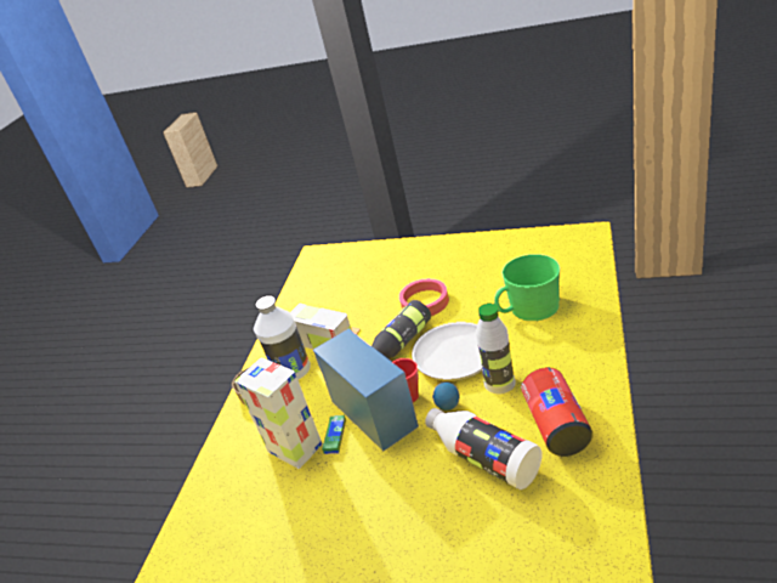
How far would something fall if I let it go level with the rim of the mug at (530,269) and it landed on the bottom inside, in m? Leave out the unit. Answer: 0.07
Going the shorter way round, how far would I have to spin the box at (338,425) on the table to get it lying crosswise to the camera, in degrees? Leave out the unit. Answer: 83
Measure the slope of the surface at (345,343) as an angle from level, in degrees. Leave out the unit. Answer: 0
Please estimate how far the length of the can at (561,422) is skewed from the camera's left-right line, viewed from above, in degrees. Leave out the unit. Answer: 82
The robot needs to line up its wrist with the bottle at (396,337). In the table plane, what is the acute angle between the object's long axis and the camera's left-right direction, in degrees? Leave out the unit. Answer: 52
